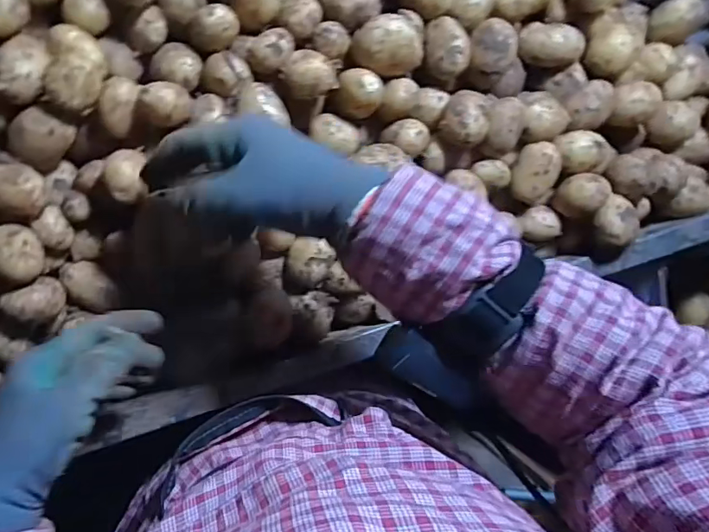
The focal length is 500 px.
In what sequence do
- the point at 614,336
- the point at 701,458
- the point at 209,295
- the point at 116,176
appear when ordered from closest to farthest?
1. the point at 701,458
2. the point at 614,336
3. the point at 116,176
4. the point at 209,295

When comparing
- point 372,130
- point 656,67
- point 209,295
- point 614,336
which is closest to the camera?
point 614,336

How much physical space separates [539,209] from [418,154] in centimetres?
13.5

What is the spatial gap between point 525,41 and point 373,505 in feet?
1.533

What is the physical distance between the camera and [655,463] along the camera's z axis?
26.4cm

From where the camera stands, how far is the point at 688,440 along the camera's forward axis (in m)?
0.263

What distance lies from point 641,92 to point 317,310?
35.2cm

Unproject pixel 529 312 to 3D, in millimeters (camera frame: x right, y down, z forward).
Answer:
(97, 29, 309)

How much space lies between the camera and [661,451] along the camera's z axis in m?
0.263

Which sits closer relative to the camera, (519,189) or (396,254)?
(396,254)

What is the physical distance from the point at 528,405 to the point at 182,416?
0.951 feet

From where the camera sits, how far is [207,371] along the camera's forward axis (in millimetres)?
453

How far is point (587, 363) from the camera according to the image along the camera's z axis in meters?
0.296

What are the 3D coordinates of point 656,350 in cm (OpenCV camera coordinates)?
(15.5, 4.7, 29.2)

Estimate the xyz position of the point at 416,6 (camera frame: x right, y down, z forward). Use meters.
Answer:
(0.048, -0.224, 0.472)

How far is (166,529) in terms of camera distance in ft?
0.833

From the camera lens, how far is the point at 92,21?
1.337 feet

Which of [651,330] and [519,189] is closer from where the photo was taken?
[651,330]

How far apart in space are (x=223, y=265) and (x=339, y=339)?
0.435 feet

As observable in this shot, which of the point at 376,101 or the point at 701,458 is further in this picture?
the point at 376,101

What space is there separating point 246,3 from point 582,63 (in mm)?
321

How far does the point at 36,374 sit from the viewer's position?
28.9 cm

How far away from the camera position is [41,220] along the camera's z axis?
394mm
